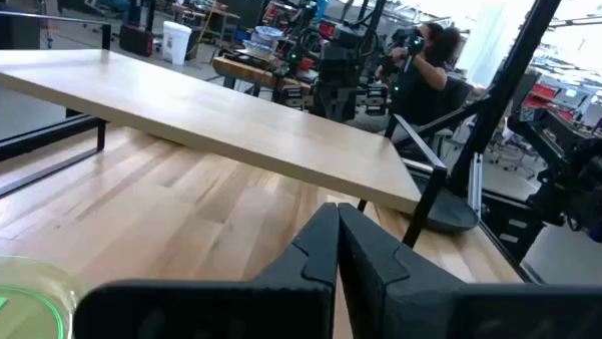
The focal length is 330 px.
What horizontal-and-vertical displacement aligns the gripper with the translucent neon green round plate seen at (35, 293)?
Answer: 9.0 inches left / 5.1 inches down
